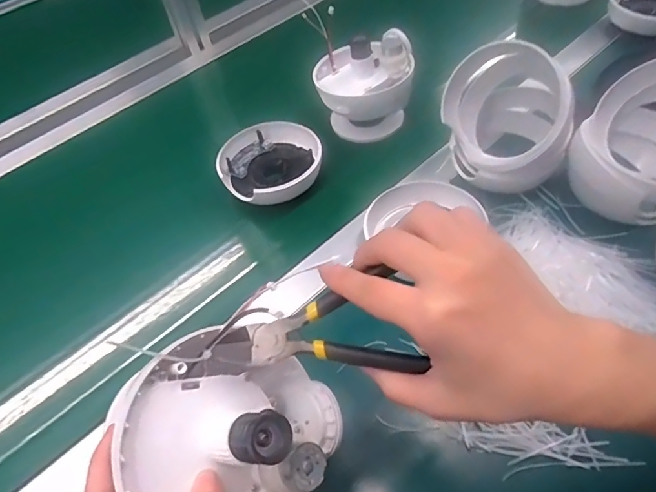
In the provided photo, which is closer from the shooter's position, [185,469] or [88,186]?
[185,469]

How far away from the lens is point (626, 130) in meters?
0.492

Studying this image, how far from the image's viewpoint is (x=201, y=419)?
0.257 m

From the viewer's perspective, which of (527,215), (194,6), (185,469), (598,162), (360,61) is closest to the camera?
(185,469)

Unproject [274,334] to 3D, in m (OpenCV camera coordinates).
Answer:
(-0.029, 0.048, 0.254)

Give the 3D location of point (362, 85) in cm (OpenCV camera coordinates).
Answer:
(4.1, -19.0, 55.9)

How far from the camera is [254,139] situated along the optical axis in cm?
56.8

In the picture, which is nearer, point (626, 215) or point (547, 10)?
point (626, 215)

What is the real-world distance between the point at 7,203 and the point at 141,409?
2.877ft

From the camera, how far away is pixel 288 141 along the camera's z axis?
57.7 cm

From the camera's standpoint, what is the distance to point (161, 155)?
37.77 inches

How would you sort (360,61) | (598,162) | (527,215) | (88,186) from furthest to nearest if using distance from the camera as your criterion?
(88,186)
(360,61)
(527,215)
(598,162)

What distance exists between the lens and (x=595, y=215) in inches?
18.53

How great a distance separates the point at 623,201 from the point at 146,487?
0.450 m

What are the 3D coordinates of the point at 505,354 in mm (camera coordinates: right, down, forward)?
(75, 46, 199)

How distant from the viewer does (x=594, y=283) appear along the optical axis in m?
0.418

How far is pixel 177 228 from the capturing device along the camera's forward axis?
1.050 meters

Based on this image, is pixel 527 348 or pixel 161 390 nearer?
pixel 527 348

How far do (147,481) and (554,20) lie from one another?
35.56 inches

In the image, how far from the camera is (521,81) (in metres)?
0.529

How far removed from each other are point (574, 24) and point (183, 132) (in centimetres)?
73.3

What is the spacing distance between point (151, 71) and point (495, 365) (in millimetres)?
764

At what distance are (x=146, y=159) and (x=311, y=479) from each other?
859mm
